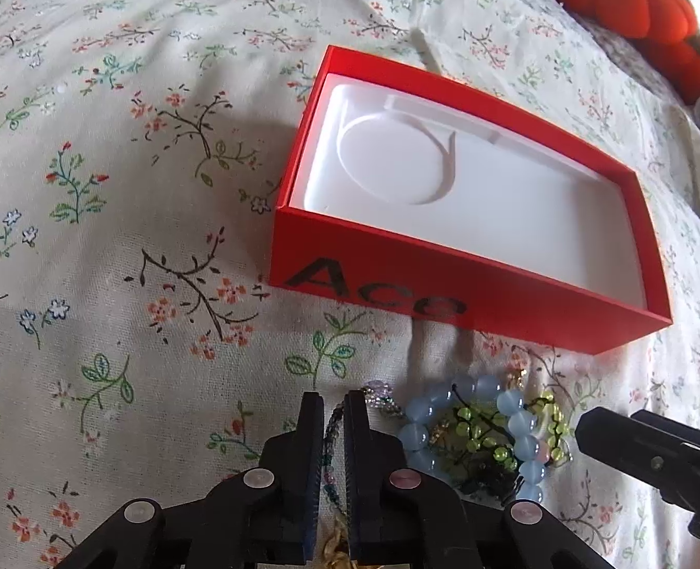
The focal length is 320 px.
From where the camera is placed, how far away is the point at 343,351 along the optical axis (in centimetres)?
15.0

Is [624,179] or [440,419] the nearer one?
[440,419]

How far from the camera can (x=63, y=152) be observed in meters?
0.143

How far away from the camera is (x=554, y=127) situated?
159 mm

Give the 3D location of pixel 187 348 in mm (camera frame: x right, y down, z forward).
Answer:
(-60, 23, 131)

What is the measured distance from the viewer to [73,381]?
111 mm

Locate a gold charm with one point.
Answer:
(345, 561)

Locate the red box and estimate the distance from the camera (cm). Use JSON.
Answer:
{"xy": [390, 280], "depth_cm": 13.7}

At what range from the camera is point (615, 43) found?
0.487 metres

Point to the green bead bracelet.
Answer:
[481, 428]

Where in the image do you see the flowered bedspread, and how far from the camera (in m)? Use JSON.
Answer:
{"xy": [76, 208], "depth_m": 0.136}

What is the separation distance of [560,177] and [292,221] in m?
0.142

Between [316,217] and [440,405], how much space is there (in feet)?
0.306

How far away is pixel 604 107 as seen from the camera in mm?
344

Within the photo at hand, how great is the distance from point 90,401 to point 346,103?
15.8 cm

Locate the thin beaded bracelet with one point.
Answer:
(379, 399)

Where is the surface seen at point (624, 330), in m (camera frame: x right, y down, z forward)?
(0.127, 0.020, 0.144)

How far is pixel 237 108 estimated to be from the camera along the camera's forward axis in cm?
18.1

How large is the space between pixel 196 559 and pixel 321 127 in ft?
0.466

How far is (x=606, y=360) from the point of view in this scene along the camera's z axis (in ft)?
0.593

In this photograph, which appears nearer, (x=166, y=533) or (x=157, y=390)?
(x=166, y=533)

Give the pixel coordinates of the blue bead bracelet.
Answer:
(515, 423)

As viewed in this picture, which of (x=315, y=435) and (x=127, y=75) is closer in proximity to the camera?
(x=315, y=435)
